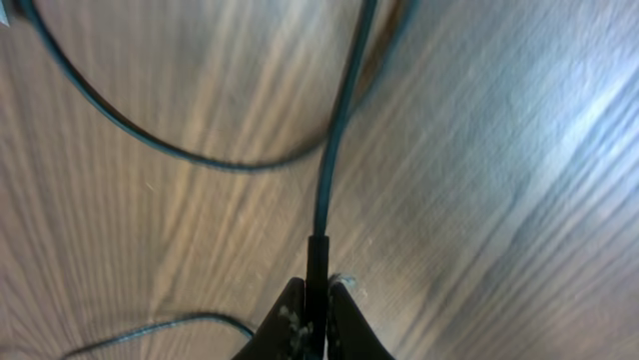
Query: Is the point at (x=287, y=144) further away from the camera than the point at (x=206, y=197)?
Result: nope
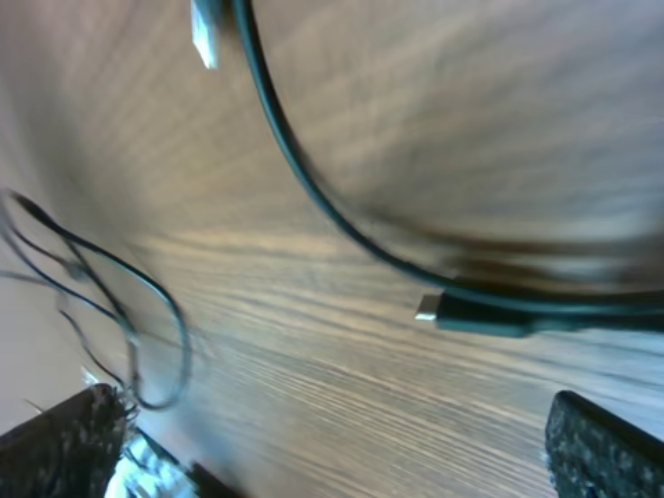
Query: Is the point at (x=392, y=67) further away from the camera than the point at (x=262, y=269)?
Result: nope
